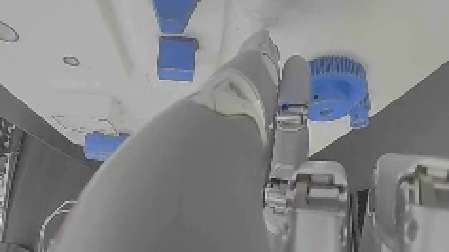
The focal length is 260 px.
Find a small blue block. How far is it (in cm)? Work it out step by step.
Position in the image: (177, 61)
Edges: (158, 57), (194, 60)
Span in pixels = √((194 - 158)² + (60 - 57)²) = 36 px
Actual span ≈ 2.1 cm
Depth = focal length × actual span / span in pixels = 260 × 2.1 / 36 = 15.2 cm
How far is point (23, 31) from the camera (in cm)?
14.8
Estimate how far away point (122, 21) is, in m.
0.15
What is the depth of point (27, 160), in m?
1.52
